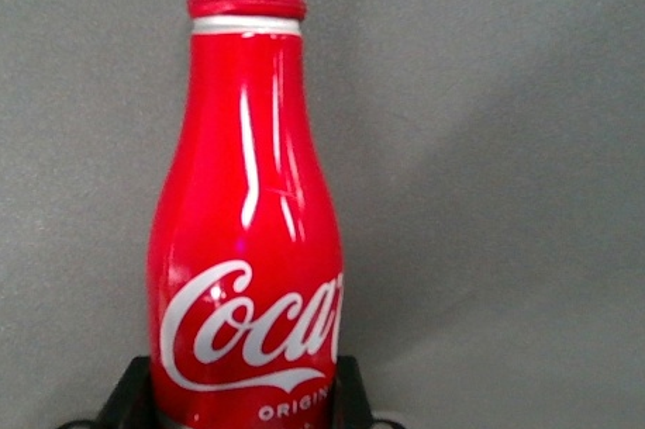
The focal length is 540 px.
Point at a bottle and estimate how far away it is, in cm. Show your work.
Pixel: (244, 266)
Edge pixels: (151, 234), (338, 234)
Size in the image = 338 - 151 = 187 px
True size: about 4.2 cm
Distance from the camera = focal length * true size / size in the image = 540 * 4.2 / 187 = 12.1 cm
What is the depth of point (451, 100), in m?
0.156
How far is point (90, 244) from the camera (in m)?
0.162
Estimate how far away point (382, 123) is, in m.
0.157
